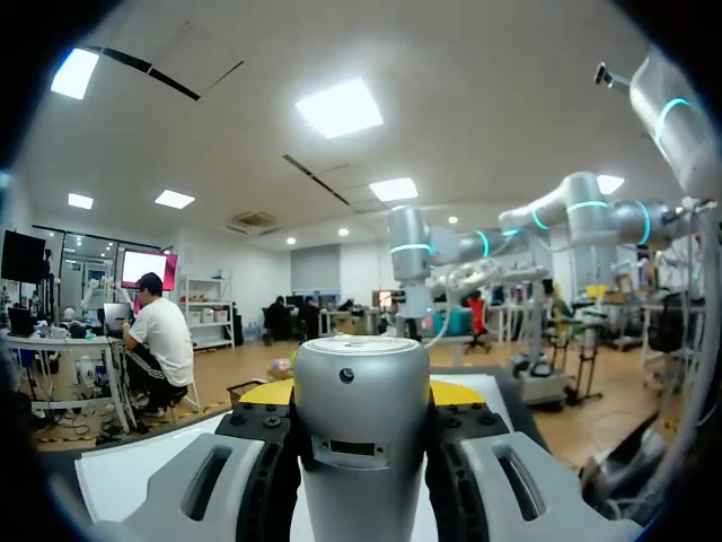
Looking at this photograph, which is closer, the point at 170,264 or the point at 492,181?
the point at 170,264

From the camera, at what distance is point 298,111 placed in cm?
167.4

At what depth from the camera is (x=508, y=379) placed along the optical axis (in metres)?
0.592

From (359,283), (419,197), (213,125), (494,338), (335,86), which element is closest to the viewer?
(335,86)

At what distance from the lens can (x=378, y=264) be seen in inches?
210.28

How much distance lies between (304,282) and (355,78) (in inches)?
194.25

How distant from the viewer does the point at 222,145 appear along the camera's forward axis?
75.01 inches

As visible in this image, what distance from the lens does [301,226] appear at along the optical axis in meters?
4.746

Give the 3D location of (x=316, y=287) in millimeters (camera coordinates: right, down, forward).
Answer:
(-1214, 189, 5671)

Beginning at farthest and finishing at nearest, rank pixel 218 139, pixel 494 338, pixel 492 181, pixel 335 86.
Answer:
pixel 494 338
pixel 492 181
pixel 218 139
pixel 335 86

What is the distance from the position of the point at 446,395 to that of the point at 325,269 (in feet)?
18.585

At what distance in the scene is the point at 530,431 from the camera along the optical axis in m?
0.301

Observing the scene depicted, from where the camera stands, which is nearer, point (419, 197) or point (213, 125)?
point (213, 125)

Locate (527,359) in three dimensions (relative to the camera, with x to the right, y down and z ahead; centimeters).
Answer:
(158.0, 78.9, 187.5)

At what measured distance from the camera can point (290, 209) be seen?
12.905 ft

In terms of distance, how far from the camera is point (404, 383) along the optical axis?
71mm

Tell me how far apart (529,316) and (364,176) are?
2.608 metres

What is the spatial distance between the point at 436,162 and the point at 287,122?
1.793m

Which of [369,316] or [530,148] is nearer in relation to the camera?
[530,148]

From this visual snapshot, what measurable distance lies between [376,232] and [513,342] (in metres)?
3.732

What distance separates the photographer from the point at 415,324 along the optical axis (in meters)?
0.610

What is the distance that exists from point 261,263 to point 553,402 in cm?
606.4

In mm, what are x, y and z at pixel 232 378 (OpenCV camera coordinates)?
(-1741, 1291, 2565)
